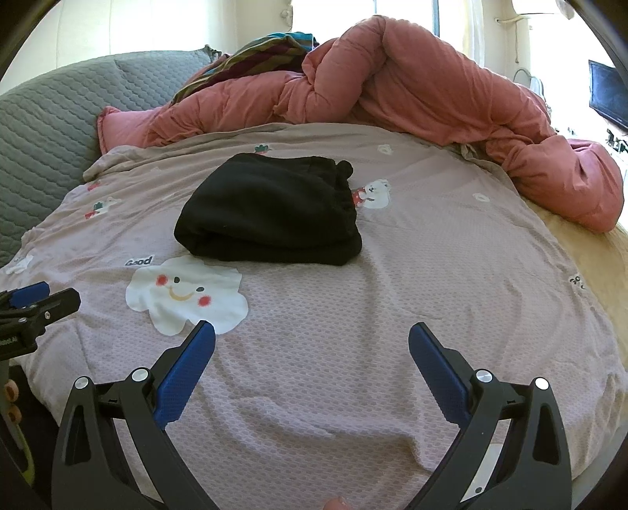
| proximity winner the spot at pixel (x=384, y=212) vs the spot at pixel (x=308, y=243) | The spot at pixel (x=308, y=243) |
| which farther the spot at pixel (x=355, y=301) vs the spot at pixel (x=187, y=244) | The spot at pixel (x=187, y=244) |
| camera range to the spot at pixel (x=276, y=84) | 21.4 inches |
